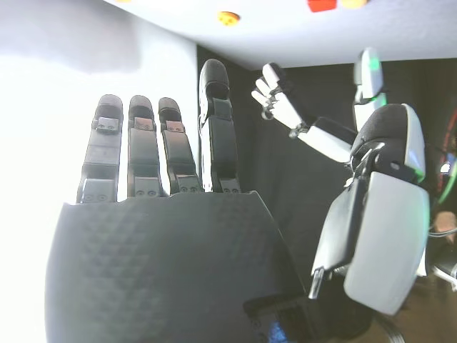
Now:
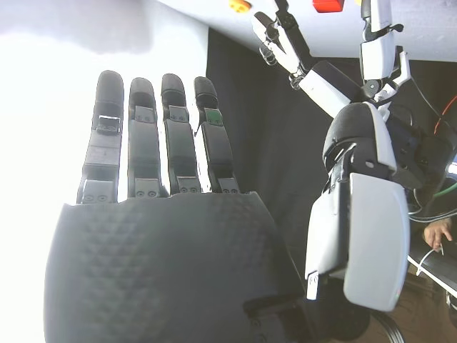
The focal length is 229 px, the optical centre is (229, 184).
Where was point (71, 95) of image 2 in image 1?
[63, 119]
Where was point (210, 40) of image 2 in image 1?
[199, 58]
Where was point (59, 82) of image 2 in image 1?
[50, 107]
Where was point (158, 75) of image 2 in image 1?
[150, 94]
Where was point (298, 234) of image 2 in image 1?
[304, 244]
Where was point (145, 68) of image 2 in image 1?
[137, 89]
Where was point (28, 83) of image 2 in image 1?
[18, 109]
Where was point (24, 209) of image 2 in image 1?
[17, 243]
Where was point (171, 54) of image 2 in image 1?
[162, 73]
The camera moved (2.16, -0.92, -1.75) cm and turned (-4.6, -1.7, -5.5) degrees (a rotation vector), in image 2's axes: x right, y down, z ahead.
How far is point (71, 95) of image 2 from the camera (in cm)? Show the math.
Same point in image 1: (63, 119)
Lens distortion: too large to triangulate
Estimated depth ~ 40.0 cm
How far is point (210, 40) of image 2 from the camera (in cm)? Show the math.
Same point in image 1: (199, 58)
Lens distortion: small
Without the rotation = (199, 58) rotated by (4.6, 1.7, 5.5) degrees = (218, 31)
Parallax in y = 31 - 40 = -9 px, too small to triangulate
Estimated depth ~ 58.1 cm
